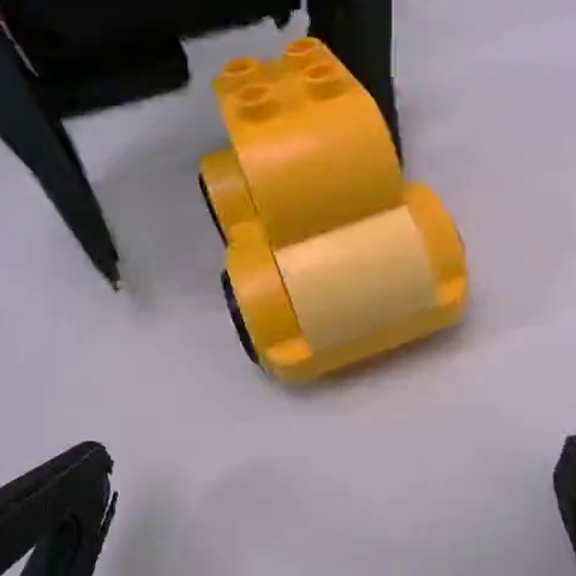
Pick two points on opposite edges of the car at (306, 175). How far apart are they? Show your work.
Actual size ≈ 8.3 cm
Opposite edges: (262, 60), (376, 355)
Size in the image = √((376 − 262)² + (355 − 60)²) = 316 px
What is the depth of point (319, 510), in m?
0.107
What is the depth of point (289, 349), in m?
0.108
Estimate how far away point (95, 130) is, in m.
0.250
